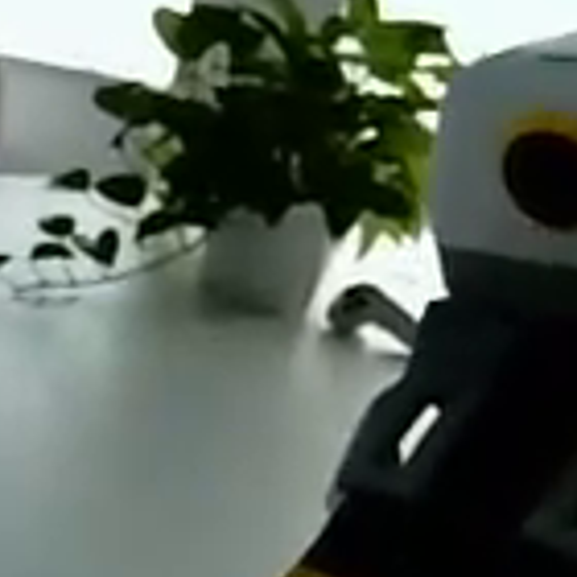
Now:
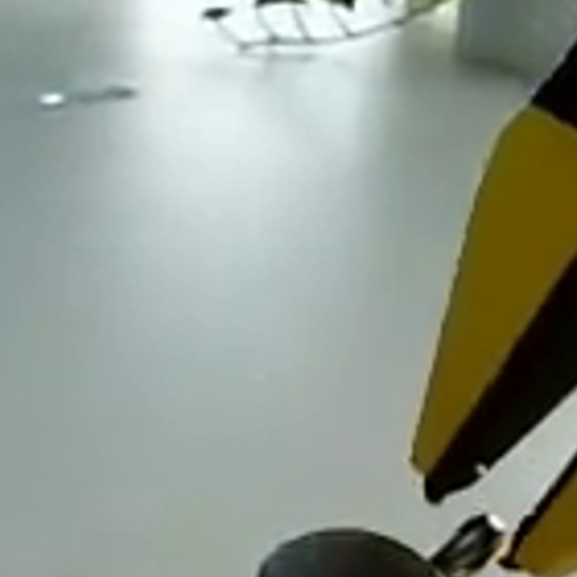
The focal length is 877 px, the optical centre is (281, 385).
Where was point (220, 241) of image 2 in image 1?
[15, 510]
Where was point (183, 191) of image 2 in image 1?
out of view
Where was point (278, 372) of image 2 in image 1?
out of view
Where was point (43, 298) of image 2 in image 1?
out of view
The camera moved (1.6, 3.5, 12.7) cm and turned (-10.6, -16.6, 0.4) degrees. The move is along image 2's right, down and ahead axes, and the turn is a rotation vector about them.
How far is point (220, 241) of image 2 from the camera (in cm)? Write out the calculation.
In image 1: (15, 510)
Lens distortion: too large to triangulate
Depth ≈ 31.9 cm
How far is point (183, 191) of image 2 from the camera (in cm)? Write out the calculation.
In image 1: out of view, so can't triangulate
Depth ≈ 36.0 cm
